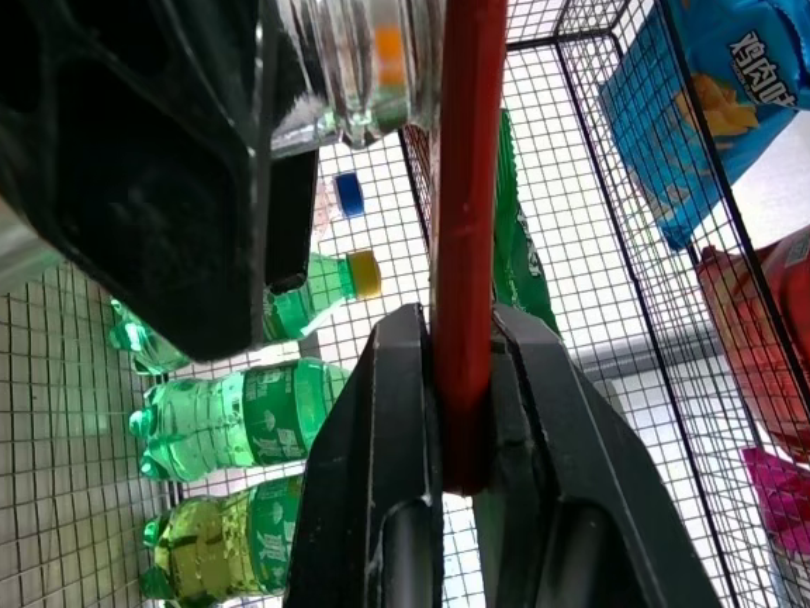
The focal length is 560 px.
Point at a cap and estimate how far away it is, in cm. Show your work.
Pixel: (362, 262)
Edges: (360, 252), (371, 296)
Size in the image = sqrt((371 - 360)**2 + (296 - 252)**2) = 45 px
Real size ~ 2.8 cm
Distance from the camera = focal length * real size / size in the image = 560 * 2.8 / 45 = 34.8 cm
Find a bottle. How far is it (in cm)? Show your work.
Pixel: (255, 417)
Edges: (234, 373), (249, 466)
Size in the image = sqrt((249 - 234)**2 + (466 - 373)**2) = 94 px
Real size ~ 5.5 cm
Distance from the camera = focal length * real size / size in the image = 560 * 5.5 / 94 = 32.8 cm
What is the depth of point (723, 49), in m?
0.284
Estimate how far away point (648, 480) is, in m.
0.061
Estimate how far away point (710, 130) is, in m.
0.307
